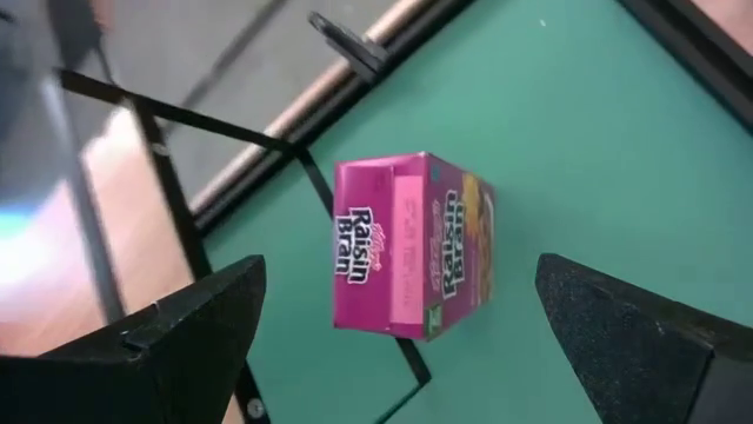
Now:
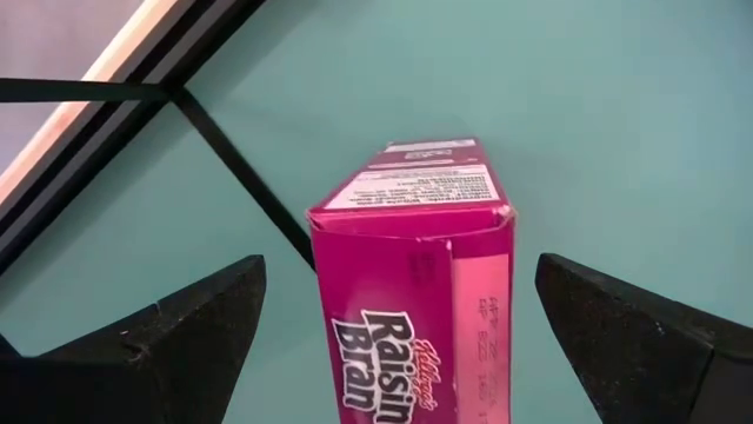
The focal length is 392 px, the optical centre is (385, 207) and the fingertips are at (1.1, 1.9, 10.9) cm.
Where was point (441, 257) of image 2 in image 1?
[388, 175]
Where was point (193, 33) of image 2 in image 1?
[320, 113]
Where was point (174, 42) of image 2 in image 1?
[308, 118]
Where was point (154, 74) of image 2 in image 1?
[292, 139]
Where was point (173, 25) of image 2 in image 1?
[309, 108]
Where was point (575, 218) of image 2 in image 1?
[573, 245]
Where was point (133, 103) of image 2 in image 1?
[277, 152]
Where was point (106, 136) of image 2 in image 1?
[259, 170]
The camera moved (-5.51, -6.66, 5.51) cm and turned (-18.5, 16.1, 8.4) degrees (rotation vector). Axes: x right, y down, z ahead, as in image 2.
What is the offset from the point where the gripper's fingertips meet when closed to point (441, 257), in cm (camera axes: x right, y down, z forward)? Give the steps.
In image 1: (388, 175)
Lens distortion: small
Corrected for the turn = (388, 175) rotated by (18.5, -16.1, -8.4) degrees = (254, 43)
Shift in y = 43 - 257 = -214 px
Pixels from centre = 43 - 207 = -164 px
Depth = (focal length * move down - pixels from centre * move ahead) / shift = (392 * (-6.66) - (-164) * 5.51) / (-214) = (-2610.72 - (-903.64)) / (-214) = -1707.08 / (-214) = 8.0 cm
Right of the camera = (x - centre x) * depth / focal length = (441 - 385) * 8.0 / 392 = 1.1 cm
Down from the camera = (y - centre y) * depth / focal length = (257 - 207) * 8.0 / 392 = 1.0 cm
Offset = (right, down, depth) - fingertips = (1.1, 1.0, 8.0) - (1.1, 1.9, 10.9) = (0.0, -0.9, -2.9) cm
If I closed now, would that point be between the fingertips? no
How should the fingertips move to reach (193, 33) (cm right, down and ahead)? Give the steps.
In image 1: (320, 113)
Lens distortion: small
Corrected for the turn = (320, 113) rotated by (18.5, -16.1, -8.4) degrees = (149, -34)
Shift in y = -34 - 33 = -67 px
Pixels from centre = -34 - 207 = -241 px
Depth = (focal length * move down - pixels from centre * move ahead) / shift = (392 * (-6.66) - (-241) * 5.51) / (-67) = (-2610.72 - (-1327.91)) / (-67) = -1282.81 / (-67) = 19.1 cm
Right of the camera: about -9.5 cm
Down from the camera: about -8.6 cm
Offset = (right, down, depth) - fingertips = (-9.5, -8.6, 19.1) - (1.1, 1.9, 10.9) = (-10.6, -10.5, 8.2) cm
If I closed now, would that point be between the fingertips? no
